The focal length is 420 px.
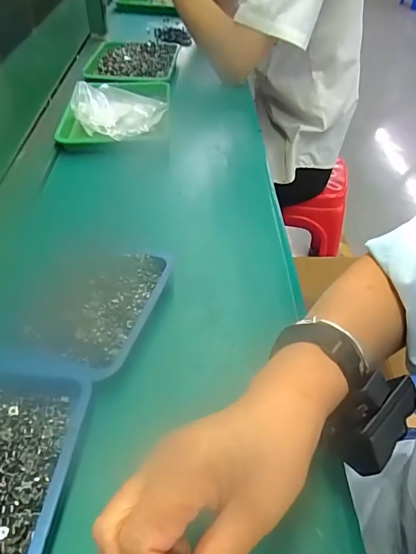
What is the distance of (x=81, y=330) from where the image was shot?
1.117ft

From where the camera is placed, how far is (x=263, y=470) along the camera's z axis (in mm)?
195

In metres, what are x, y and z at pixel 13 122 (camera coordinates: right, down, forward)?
(-0.531, -0.421, 1.135)

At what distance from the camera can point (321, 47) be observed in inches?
33.57

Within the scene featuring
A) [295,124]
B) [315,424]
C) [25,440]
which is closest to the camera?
[315,424]

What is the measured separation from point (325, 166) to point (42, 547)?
1.00 meters

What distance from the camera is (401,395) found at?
0.884ft

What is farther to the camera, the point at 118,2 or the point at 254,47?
the point at 118,2

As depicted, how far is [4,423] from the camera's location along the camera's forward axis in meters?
0.30

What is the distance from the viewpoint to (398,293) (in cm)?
30.5

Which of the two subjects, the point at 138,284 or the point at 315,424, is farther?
the point at 138,284

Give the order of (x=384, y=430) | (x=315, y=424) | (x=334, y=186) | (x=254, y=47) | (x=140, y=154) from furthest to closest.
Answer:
(x=334, y=186)
(x=254, y=47)
(x=140, y=154)
(x=384, y=430)
(x=315, y=424)

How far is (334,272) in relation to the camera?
3.662ft

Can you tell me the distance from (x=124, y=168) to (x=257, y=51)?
0.41 meters

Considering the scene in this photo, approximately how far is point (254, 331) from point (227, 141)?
1.254 feet

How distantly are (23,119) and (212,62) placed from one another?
1.924ft

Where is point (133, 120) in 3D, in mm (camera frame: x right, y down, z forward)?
(-119, -249, 663)

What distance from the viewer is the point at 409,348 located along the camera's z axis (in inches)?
12.27

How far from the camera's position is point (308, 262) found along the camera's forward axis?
1106 millimetres

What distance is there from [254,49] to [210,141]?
29.3 cm

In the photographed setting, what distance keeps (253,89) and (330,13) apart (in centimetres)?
30.0

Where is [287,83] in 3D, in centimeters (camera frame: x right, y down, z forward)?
(17.5, -42.6, 91.7)

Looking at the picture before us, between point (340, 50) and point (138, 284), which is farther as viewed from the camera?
point (340, 50)
